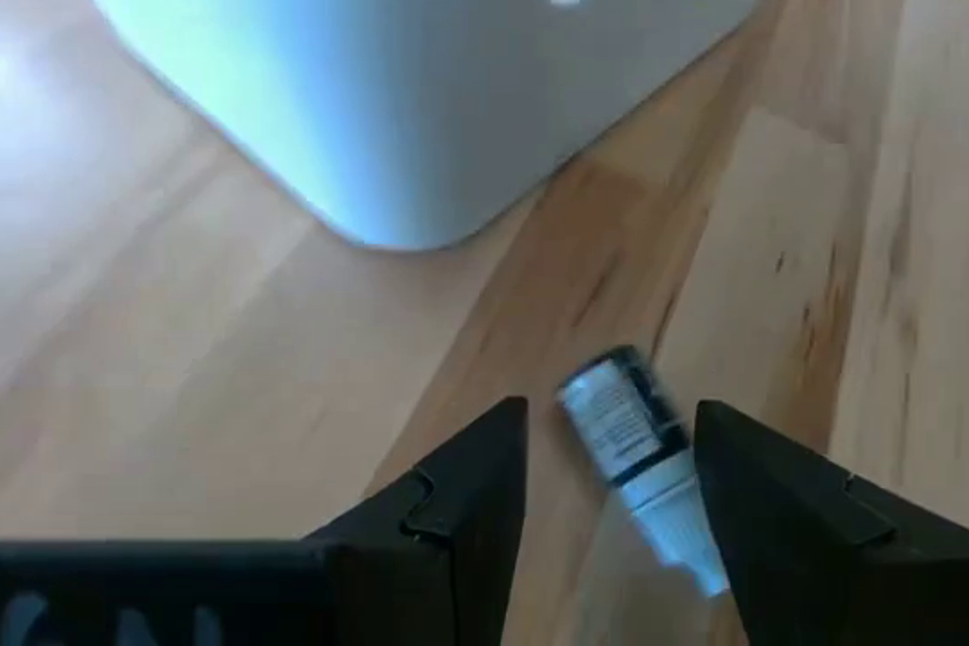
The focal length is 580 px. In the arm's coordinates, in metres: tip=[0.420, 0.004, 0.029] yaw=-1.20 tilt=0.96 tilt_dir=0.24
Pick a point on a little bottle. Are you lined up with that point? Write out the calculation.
Little bottle: pixel (623, 447)
Where the gripper would land if lowered straight down: (618, 438)
Gap right in the picture ≈ 0.002 m
Gap up in the picture ≈ -0.002 m
Picture right, in the arm's axes = (cos(yaw), sin(yaw)) = (cos(-1.20), sin(-1.20)) = (0.362, -0.932)
Picture up, in the arm's axes = (-sin(yaw), cos(yaw)) = (0.932, 0.362)
Move = gap right · picture right + gap up · picture up = 0.002 · (0.362, -0.932) + (-0.002) · (0.932, 0.362) = (-0.001, -0.003) m
Goal = tip + move = (0.420, 0.004) + (-0.001, -0.003) = (0.419, 0.001) m
Length of the move = √((-0.001)² + (-0.003)²) = 0.003 m
Lined up (within 0.02 m)? 0.003 < 0.02, so yes
